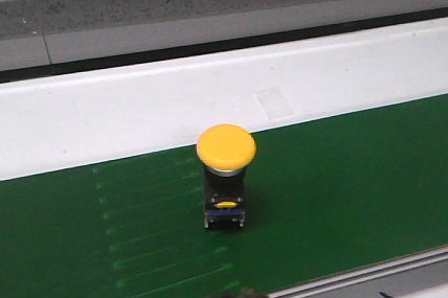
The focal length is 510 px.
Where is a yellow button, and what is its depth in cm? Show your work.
Location: (226, 146)
Opposite edges: (197, 147), (255, 147)
Size in the image = 255 − 197 = 58 px
True size ≈ 3.6 cm
Depth = focal length × true size / size in the image = 510 × 3.6 / 58 = 31.7 cm
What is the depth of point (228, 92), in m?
0.571
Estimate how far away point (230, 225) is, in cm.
37.5
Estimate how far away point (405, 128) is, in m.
0.451
